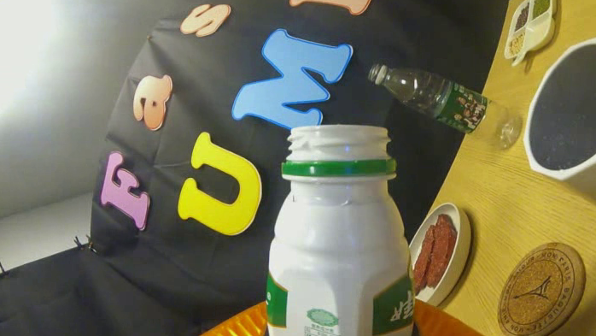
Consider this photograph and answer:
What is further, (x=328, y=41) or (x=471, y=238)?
(x=328, y=41)

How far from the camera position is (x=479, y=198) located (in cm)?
30.6

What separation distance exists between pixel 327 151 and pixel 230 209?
82.6cm

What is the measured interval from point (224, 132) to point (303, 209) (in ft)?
2.751

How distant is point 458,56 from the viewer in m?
0.639

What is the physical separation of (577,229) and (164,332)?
1112 mm

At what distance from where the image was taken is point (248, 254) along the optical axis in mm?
837

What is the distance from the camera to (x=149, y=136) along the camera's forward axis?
1002 mm

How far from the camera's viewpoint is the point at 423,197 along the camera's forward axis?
27.03 inches

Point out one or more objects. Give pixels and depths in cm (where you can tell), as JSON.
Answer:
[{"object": "clear plastic bottle", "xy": [446, 98]}, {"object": "white bottle", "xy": [338, 268], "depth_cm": 7.7}, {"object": "small divided tray", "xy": [530, 25], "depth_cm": 25.6}, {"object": "small white dish", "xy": [441, 255], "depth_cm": 28.2}, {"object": "round cork coaster", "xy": [541, 291], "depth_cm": 10.5}]

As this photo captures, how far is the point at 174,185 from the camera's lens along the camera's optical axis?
0.946 meters

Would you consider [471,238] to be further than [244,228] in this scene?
No

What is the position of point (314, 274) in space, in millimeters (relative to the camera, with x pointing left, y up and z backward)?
(-4, -37, -79)

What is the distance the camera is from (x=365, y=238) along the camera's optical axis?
8.0cm

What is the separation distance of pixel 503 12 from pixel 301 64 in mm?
678

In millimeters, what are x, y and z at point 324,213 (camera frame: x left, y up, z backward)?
(-8, -16, -84)

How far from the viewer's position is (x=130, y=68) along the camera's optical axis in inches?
42.26

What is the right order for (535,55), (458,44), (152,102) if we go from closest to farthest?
(535,55) → (458,44) → (152,102)
